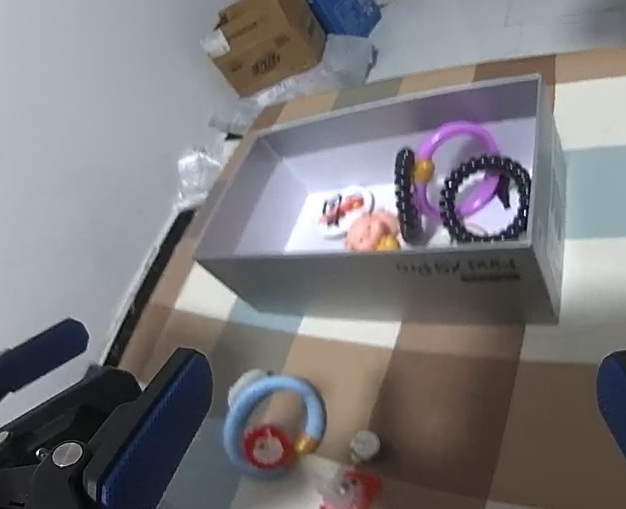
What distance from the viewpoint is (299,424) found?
0.226 m

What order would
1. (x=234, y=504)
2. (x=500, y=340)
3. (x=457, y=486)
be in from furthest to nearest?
1. (x=234, y=504)
2. (x=500, y=340)
3. (x=457, y=486)

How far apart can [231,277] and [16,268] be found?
2.878 ft

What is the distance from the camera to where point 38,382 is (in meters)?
0.903

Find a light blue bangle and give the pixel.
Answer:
[273,421]

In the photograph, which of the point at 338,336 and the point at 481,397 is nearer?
the point at 481,397

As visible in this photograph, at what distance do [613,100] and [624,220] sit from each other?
9.1 cm

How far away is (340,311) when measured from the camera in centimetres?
24.0

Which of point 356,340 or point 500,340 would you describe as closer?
point 500,340

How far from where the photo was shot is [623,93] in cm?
21.8

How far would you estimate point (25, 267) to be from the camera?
2.915 feet

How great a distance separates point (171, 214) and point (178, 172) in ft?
0.366

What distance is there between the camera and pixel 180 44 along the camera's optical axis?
114.8 cm

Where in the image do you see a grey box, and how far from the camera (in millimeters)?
(394, 275), 185 millimeters

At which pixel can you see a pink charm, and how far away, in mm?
(371, 234), 247 mm

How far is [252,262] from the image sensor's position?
0.732ft

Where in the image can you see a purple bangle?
(458, 139)

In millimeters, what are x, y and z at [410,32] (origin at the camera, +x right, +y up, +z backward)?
(270, 654, -1235)

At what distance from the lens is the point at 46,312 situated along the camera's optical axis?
92.8 cm

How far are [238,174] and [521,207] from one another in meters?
0.165

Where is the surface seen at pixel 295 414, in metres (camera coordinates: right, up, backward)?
(-0.011, -0.082, -0.231)

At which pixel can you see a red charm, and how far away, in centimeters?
(348, 501), 17.5 centimeters
